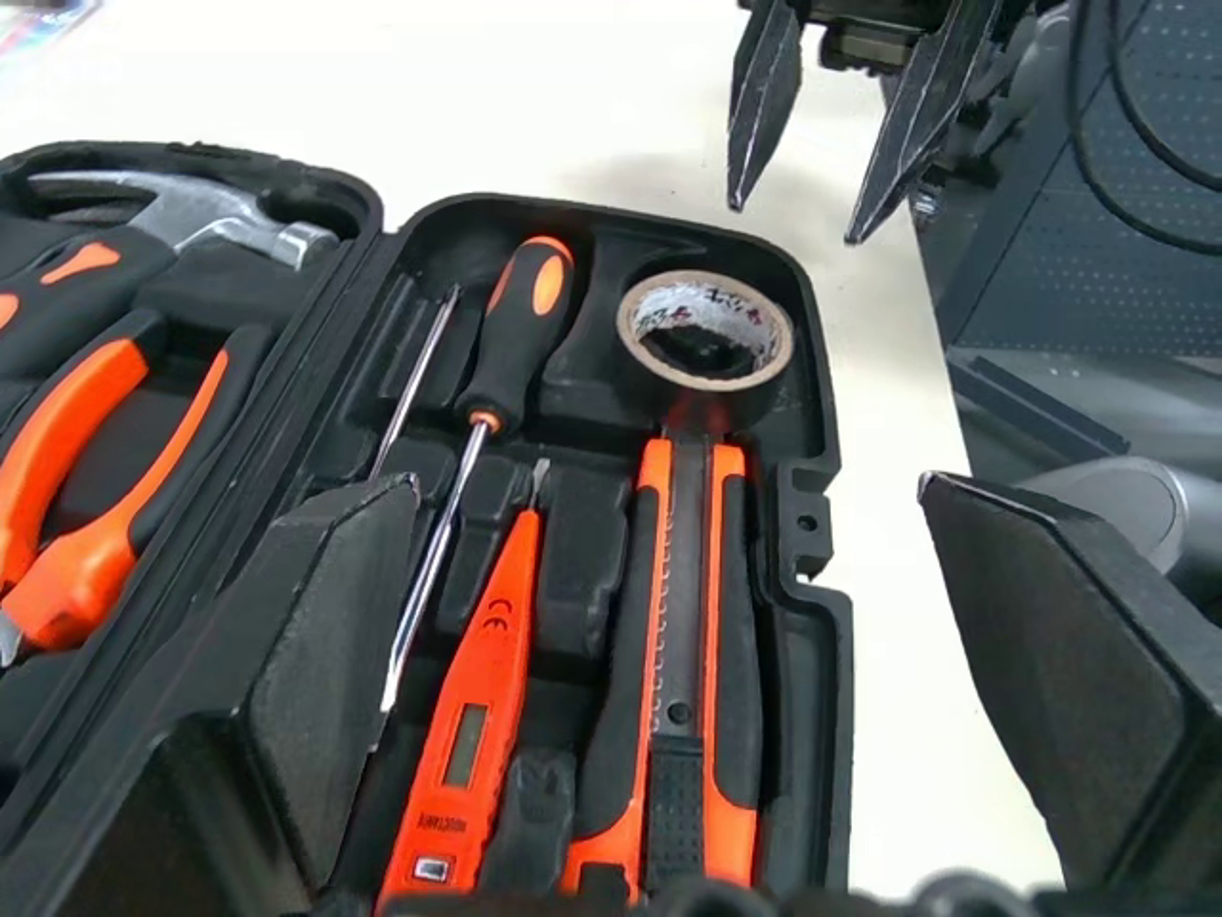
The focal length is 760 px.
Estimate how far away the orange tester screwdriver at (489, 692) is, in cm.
16.1
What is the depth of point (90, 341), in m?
0.21
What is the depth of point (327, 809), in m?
0.07
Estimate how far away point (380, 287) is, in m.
0.23
